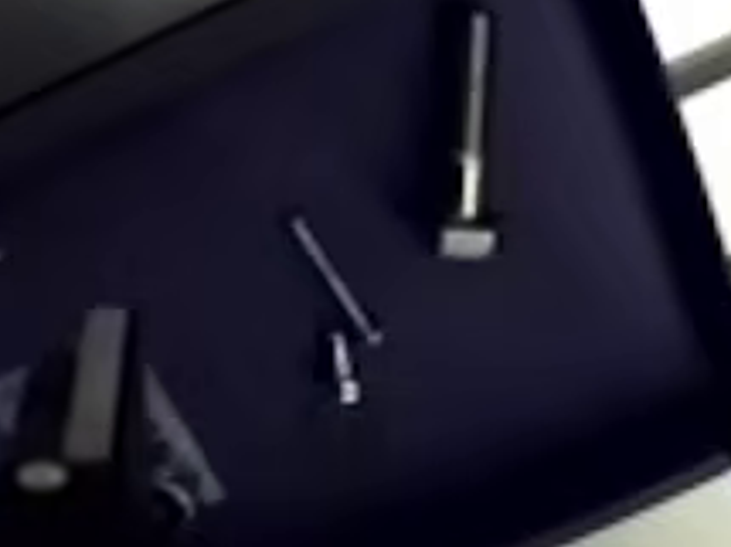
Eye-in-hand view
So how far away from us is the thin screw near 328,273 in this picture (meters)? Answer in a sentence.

Measured from the camera, the thin screw near 328,273 is 0.262 meters away.

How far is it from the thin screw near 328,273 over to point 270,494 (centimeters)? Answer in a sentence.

The 3D distance between the thin screw near 328,273 and point 270,494 comes to 5.8 centimeters.

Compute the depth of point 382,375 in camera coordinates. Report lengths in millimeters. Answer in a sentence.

Measured from the camera, point 382,375 is 278 millimeters away.

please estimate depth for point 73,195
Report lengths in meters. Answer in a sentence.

From where the picture was taken, point 73,195 is about 0.251 meters away.

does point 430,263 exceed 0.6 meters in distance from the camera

No

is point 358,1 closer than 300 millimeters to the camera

Yes

